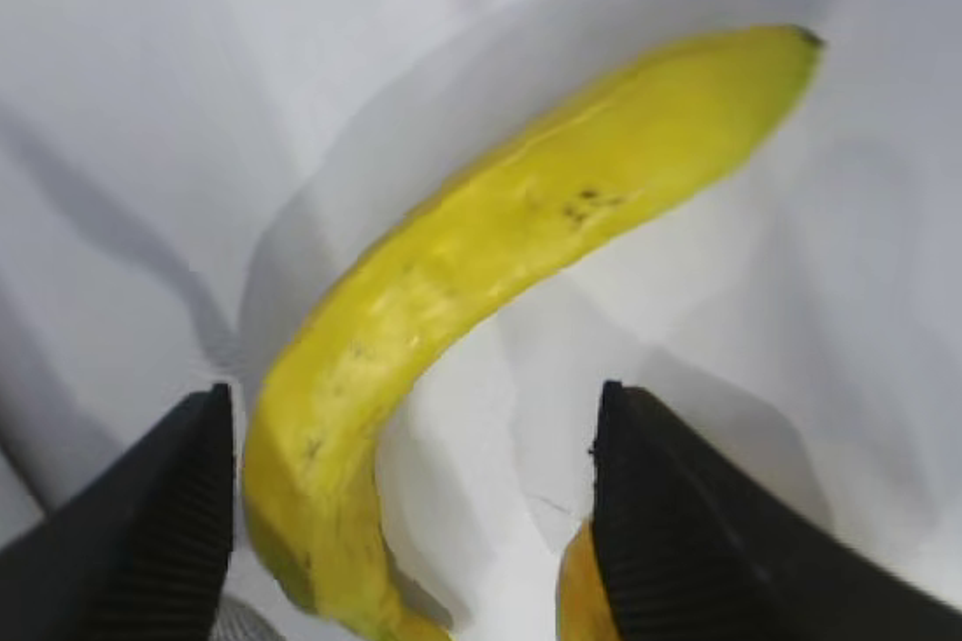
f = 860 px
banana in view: YES
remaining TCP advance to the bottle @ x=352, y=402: bottle not found
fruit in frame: YES
